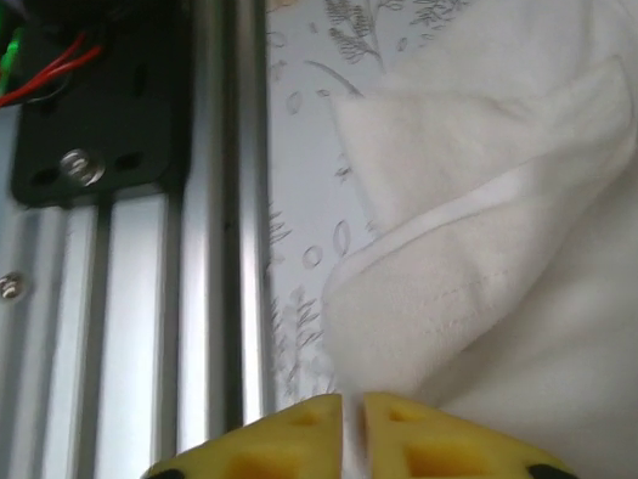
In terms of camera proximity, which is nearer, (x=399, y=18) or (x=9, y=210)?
(x=399, y=18)

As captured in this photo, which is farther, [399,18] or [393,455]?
[399,18]

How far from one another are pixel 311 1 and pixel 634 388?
0.171 meters

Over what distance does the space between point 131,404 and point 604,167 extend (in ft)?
0.529

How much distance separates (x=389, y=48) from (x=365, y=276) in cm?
8.9

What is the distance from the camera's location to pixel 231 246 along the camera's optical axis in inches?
6.70

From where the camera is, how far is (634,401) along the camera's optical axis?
0.361 feet

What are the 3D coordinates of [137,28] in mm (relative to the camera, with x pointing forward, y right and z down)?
(194, -73, -85)

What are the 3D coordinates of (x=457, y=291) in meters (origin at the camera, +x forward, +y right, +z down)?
(0.122, 0.036, 0.013)

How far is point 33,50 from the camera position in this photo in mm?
204

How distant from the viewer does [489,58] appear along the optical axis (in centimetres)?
15.7

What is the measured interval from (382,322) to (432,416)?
48mm

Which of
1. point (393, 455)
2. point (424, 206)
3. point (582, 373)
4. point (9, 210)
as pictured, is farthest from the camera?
point (9, 210)

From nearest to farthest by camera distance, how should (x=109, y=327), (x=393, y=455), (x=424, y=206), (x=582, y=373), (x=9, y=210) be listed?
(x=393, y=455) → (x=582, y=373) → (x=424, y=206) → (x=109, y=327) → (x=9, y=210)

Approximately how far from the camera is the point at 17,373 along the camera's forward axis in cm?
17.1

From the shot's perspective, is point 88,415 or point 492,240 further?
point 88,415

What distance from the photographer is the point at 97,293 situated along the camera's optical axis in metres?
0.174

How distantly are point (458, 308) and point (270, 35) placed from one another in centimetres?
13.1

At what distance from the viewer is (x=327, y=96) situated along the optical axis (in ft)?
0.562

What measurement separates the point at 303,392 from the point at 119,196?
3.91 inches

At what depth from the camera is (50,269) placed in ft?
0.592

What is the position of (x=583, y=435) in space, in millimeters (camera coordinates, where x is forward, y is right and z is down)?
(109, 63, 47)

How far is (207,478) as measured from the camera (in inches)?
2.48
